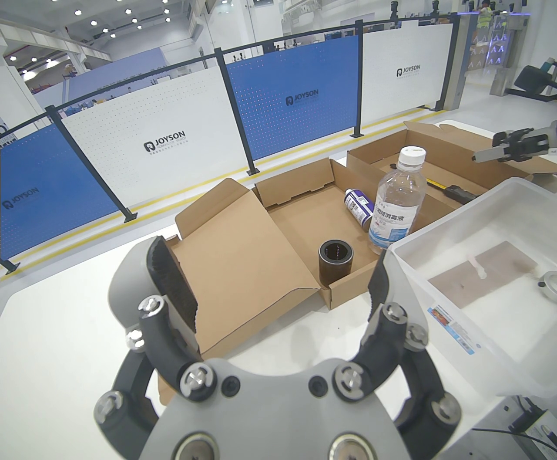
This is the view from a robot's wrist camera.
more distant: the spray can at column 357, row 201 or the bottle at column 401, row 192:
The spray can
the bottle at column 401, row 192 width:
0.059 m
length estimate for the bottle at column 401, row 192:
0.174 m
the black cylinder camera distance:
0.325 m
